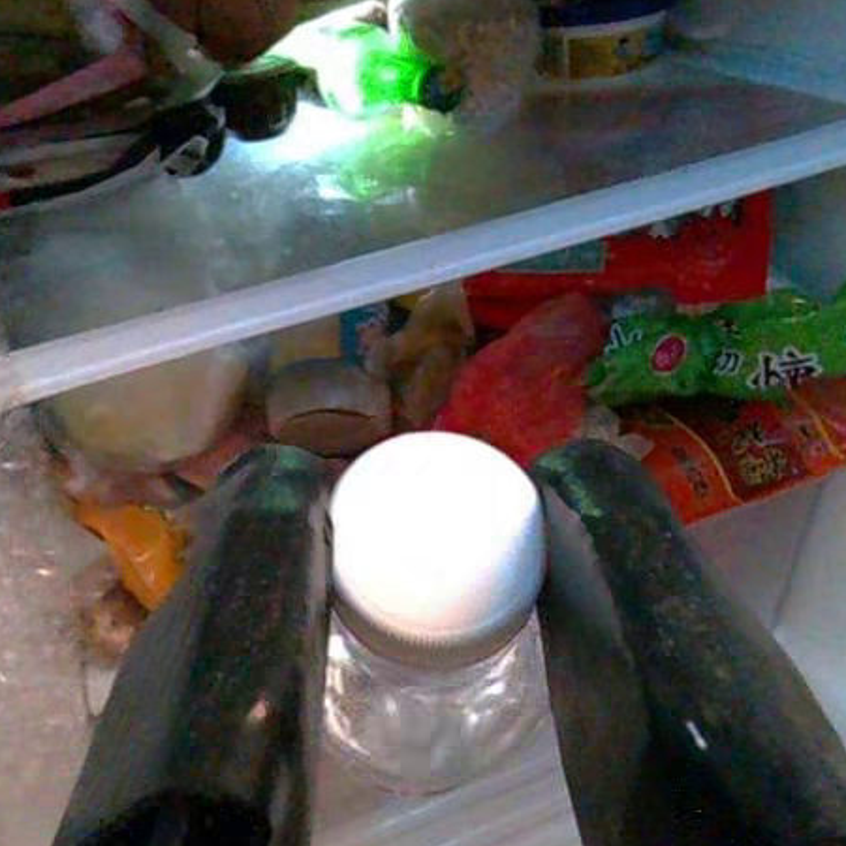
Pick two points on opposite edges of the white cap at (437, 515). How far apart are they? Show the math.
True size: about 2.8 cm
Edges: (434, 432), (443, 665)
Size in the image = sqrt((443 - 434)^2 + (665 - 432)^2) = 233 px
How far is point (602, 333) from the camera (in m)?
0.470
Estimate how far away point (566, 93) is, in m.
0.539
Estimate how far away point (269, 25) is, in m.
0.481
